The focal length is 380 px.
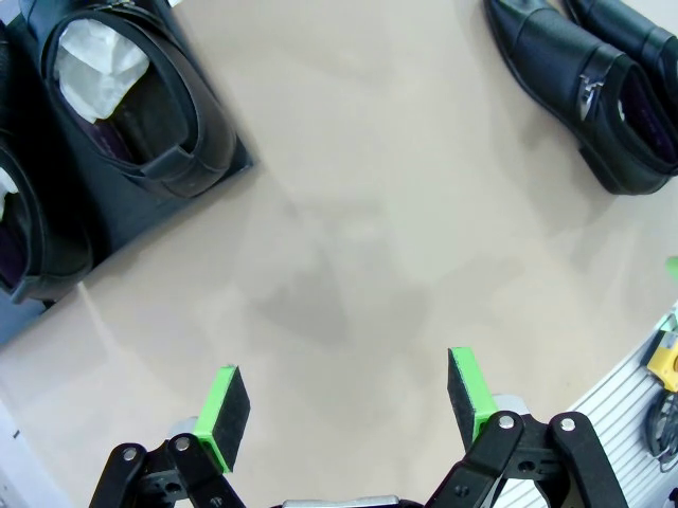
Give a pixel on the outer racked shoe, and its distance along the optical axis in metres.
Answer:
(139, 101), 0.219 metres

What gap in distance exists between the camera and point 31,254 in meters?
0.18

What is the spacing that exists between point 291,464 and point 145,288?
222 millimetres

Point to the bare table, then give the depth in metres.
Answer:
(350,243), 0.336 metres

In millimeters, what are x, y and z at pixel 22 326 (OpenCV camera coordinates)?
(-300, 62, 270)

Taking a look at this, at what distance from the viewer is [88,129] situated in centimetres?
19.6

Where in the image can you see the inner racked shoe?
[21, 234]

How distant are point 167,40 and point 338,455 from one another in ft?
1.23

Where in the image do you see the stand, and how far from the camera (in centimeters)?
[122,217], 26.4 centimeters

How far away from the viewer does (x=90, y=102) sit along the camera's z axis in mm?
193

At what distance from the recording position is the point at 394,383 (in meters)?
0.34

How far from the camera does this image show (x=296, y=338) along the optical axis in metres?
0.34

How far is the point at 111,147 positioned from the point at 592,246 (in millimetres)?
433

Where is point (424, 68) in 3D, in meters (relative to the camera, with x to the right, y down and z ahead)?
(0.080, -0.184, 0.331)

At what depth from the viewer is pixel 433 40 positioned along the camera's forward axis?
33.0 cm

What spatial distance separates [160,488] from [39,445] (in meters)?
0.45

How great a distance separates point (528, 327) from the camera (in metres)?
0.34

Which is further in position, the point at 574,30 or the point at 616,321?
the point at 616,321

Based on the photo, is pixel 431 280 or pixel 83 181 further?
pixel 431 280

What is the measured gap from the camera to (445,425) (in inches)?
13.59

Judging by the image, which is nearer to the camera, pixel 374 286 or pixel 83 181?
pixel 83 181
